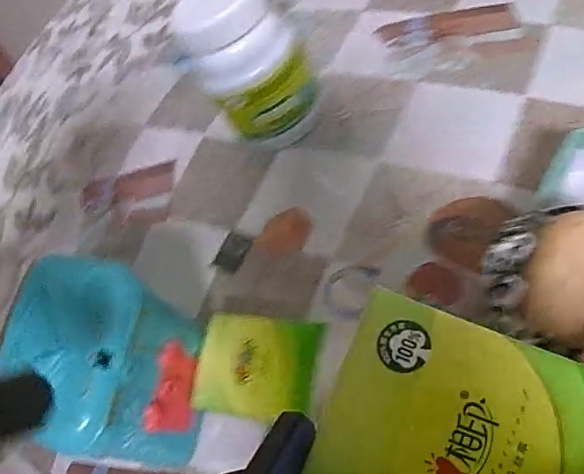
How far does pixel (171,61) lie from the point of view of this shot?
a. 19.9 cm b. 43.3 cm c. 94.4 cm
Answer:
b. 43.3 cm
what is distance of the green tissue pack located at (478,448) to the camera
a. 15.1 cm b. 42.3 cm c. 9.0 cm d. 25.3 cm
Answer:
c. 9.0 cm
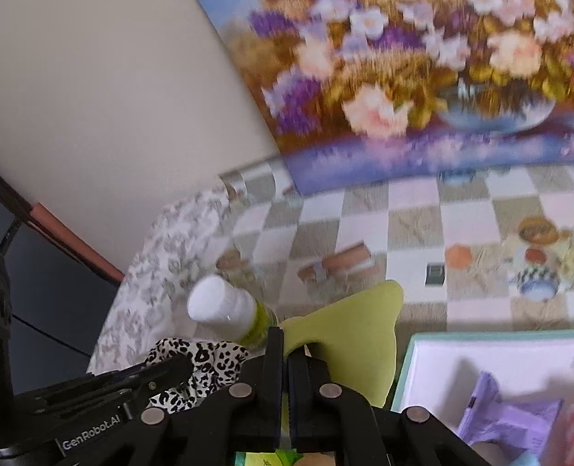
How far does pixel (276,303) lie from the point of view of this shot?
a. 94.9 cm b. 158.9 cm c. 33.9 cm d. 56.7 cm
Answer:
c. 33.9 cm
what is distance of the lime-green cloth located at (349,335) to the camera
a. 11.2 cm b. 18.0 cm
Answer:
a. 11.2 cm
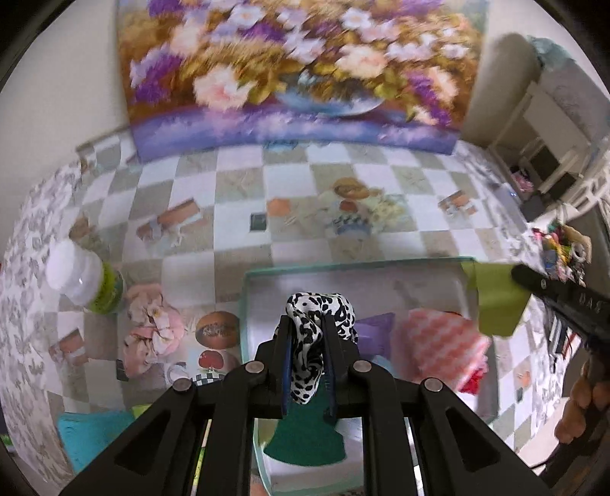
How far does the bench located at (236,183) lie from the point of view of this shot?
a. 59.5 cm b. 122.0 cm c. 14.2 cm d. 29.0 cm
Answer:
d. 29.0 cm
what is distance of pixel (464,337) to the camera
a. 12.0 cm b. 8.2 cm c. 5.6 cm d. 17.5 cm
Answer:
d. 17.5 cm
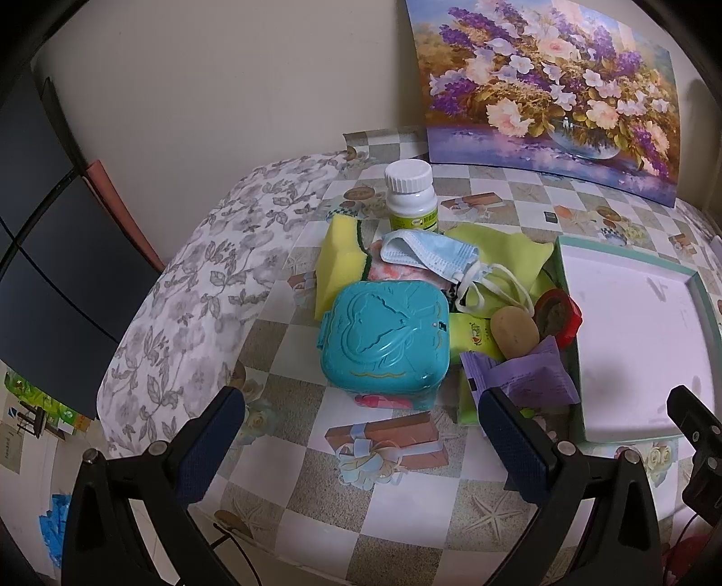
How far does the teal plastic case located at (385,335) lie from the point of view of this shot?
a. 35.7 cm b. 24.5 cm c. 52.2 cm d. 16.7 cm
Answer:
d. 16.7 cm
what is distance of pixel (428,432) to the camera
a. 20.7 cm b. 11.7 cm
Answer:
a. 20.7 cm
